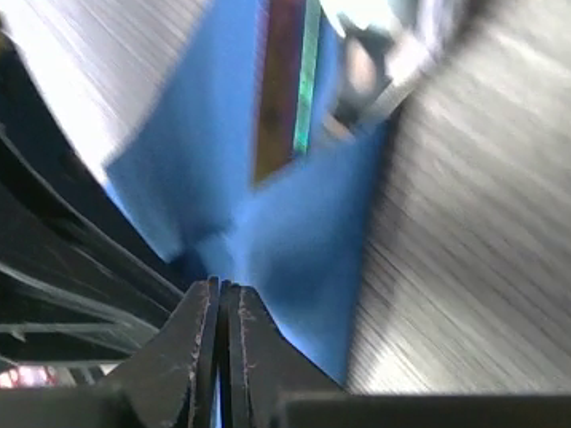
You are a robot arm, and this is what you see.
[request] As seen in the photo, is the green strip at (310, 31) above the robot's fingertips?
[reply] yes
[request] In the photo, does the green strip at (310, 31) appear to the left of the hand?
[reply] no
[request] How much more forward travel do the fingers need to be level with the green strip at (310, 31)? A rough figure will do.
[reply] 3 centimeters
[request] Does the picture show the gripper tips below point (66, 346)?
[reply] no
